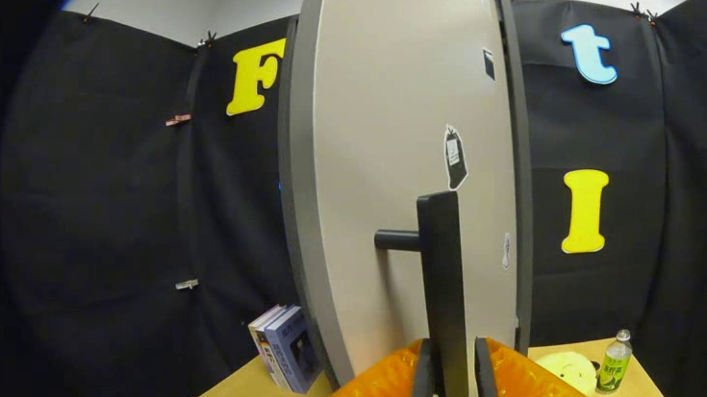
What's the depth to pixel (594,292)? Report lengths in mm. Roughly 775 mm from the viewpoint.
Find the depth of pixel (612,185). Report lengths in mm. That's 734 mm.
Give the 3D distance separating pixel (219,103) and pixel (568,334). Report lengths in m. Roughly 1.627 m in a straight line.
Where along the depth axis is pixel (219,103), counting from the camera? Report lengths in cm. Around 111.8 cm.
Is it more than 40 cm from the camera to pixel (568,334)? Yes
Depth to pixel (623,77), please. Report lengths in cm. Close to 67.4 cm.
